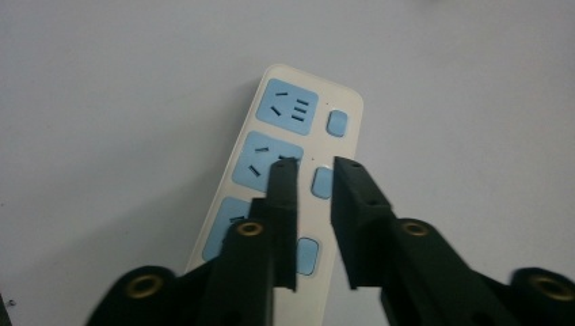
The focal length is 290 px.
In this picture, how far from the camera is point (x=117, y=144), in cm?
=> 18.7 centimetres
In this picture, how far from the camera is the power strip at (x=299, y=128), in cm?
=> 18.2 centimetres
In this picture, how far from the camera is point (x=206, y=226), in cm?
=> 15.1 centimetres
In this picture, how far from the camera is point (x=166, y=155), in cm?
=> 19.0 centimetres
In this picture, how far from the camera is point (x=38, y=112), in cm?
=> 18.6 centimetres
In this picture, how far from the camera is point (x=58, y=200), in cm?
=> 16.8 centimetres
